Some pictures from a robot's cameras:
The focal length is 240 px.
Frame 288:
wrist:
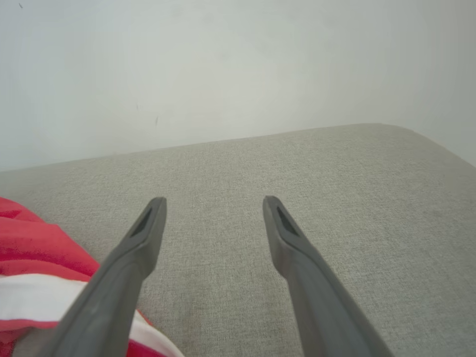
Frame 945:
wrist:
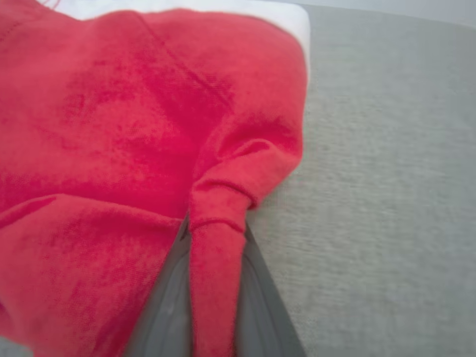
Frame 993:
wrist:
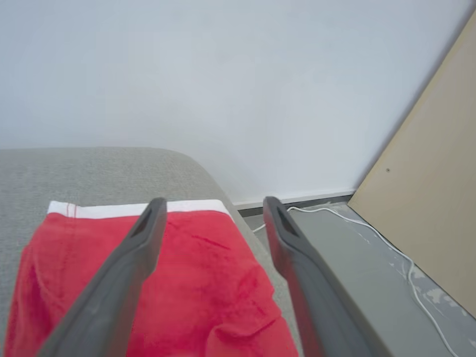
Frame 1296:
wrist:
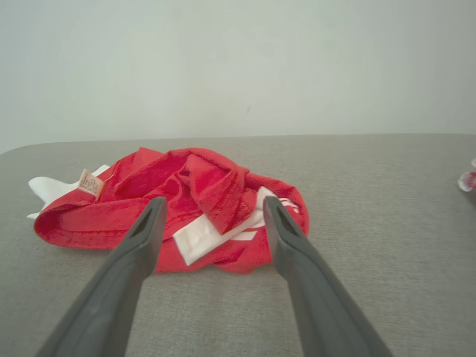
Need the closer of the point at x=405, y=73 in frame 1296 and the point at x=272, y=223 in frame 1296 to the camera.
The point at x=272, y=223 in frame 1296.
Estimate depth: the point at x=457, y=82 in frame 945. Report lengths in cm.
Around 15.5 cm.
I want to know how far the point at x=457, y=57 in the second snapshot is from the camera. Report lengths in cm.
Around 17.3 cm.
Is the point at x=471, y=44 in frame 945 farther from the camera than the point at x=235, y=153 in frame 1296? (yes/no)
No.
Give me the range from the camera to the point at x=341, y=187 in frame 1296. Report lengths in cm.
Around 29.4 cm.
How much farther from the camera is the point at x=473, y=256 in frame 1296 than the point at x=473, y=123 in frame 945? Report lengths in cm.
7.7 cm.
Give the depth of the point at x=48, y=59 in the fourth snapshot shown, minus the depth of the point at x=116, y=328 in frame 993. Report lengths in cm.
50.5 cm.
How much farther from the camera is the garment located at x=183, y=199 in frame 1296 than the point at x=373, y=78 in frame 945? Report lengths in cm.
7.2 cm.
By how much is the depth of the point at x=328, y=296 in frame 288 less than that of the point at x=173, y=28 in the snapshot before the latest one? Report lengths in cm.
34.1 cm.
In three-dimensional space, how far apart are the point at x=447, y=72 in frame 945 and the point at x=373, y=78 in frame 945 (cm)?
Around 5.6 cm.
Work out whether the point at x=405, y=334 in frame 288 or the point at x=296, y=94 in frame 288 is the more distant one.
The point at x=296, y=94 in frame 288.
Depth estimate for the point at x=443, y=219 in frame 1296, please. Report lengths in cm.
Around 24.7 cm.
